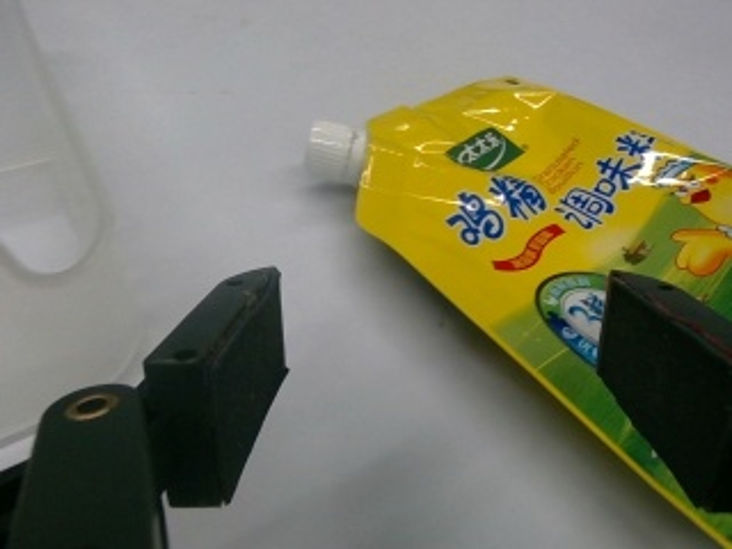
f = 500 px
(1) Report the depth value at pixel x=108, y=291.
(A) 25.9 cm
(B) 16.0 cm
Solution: B
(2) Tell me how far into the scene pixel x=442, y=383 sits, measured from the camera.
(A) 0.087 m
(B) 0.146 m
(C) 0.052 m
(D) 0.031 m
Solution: B
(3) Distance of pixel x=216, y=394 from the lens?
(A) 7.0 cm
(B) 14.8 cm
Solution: A
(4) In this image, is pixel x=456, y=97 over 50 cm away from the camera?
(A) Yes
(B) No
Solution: B
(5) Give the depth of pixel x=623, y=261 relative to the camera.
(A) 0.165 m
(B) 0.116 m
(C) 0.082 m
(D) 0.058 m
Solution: A
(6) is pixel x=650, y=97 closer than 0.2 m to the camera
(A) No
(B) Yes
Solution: A
